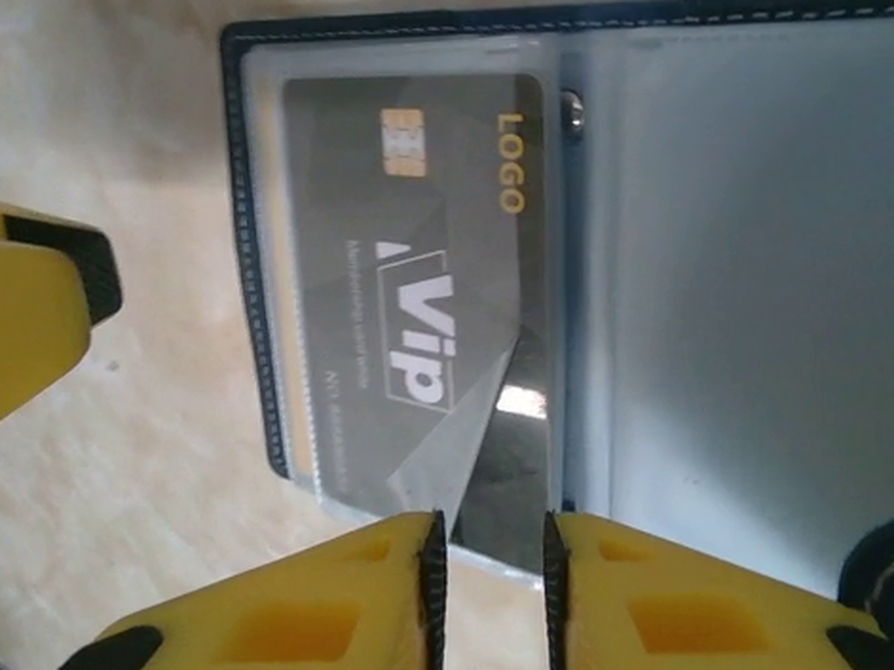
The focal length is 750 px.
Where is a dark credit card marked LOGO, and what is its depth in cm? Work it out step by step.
Pixel: (418, 281)
Opposite edges: (413, 257), (423, 404)
Apparent size = √((423 − 413)² + (404 − 257)²) = 147 px
Physical size ≈ 2.8 cm
Depth = focal length × physical size ÷ apparent size = 750 × 2.8 ÷ 147 = 14.3 cm
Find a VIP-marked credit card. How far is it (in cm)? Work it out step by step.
Pixel: (418, 192)
Opposite edges: (411, 77), (423, 439)
Apparent size = √((423 − 411)² + (439 − 77)²) = 362 px
Physical size ≈ 6.6 cm
Depth = focal length × physical size ÷ apparent size = 750 × 6.6 ÷ 362 = 13.7 cm
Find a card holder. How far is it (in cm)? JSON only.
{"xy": [815, 238], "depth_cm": 10.3}
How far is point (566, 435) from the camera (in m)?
0.13
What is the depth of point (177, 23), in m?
0.17
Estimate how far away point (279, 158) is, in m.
0.15
